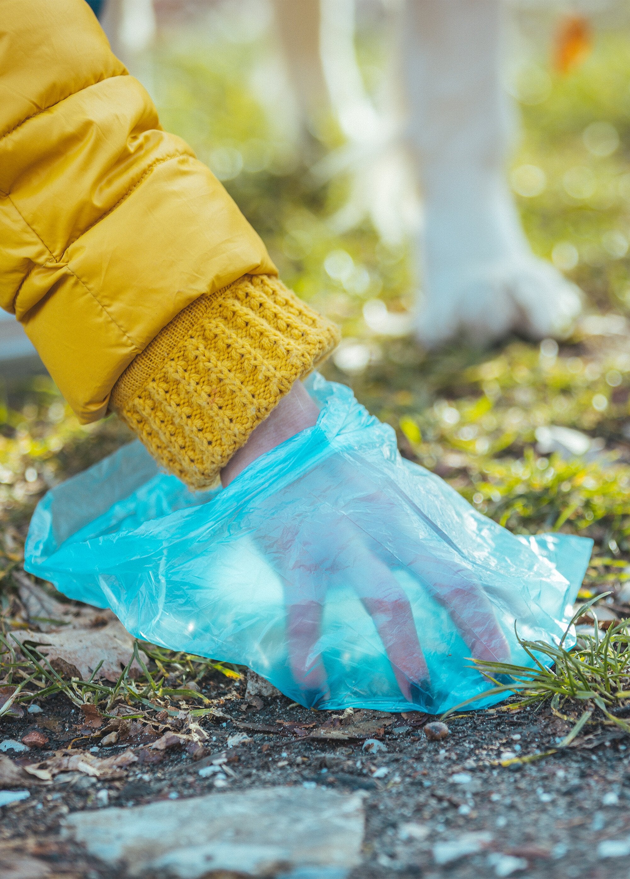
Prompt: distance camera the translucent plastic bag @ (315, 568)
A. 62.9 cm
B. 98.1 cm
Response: A.

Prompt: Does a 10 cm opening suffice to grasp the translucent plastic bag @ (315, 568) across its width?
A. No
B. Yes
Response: A.

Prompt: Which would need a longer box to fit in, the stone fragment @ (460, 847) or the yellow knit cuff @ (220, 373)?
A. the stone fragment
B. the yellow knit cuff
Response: B.

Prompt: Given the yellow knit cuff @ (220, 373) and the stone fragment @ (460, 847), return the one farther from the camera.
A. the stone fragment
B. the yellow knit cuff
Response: B.

